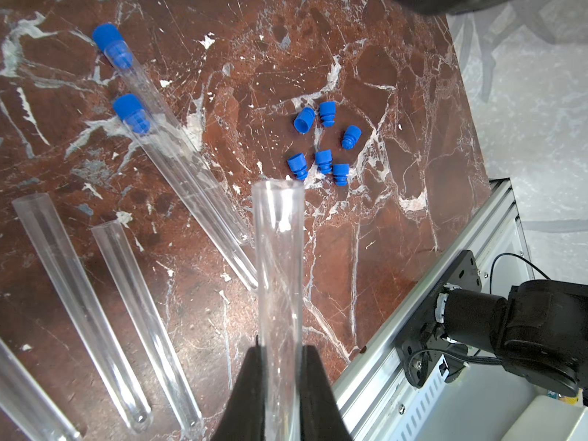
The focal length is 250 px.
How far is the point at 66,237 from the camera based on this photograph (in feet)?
0.464

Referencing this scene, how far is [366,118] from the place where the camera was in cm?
29.1

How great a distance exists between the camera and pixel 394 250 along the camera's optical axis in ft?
1.014

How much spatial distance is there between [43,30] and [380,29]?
12.95 inches

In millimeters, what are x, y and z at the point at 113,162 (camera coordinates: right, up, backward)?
(-119, 35, -157)

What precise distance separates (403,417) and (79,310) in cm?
34.7

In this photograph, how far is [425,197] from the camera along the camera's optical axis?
1.145 feet

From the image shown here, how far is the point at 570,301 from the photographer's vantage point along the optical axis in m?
0.240

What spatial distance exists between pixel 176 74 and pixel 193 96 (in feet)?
0.057

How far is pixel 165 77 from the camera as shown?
17.6 cm

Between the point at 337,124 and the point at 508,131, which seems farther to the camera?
the point at 508,131

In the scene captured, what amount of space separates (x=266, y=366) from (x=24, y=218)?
0.156m

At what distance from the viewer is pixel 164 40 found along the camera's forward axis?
0.176 m

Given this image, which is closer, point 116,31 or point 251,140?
point 116,31

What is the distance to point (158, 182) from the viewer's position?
0.171 meters

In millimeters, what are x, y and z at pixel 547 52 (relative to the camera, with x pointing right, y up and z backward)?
(386, 241, -394)

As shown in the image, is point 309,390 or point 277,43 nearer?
point 309,390
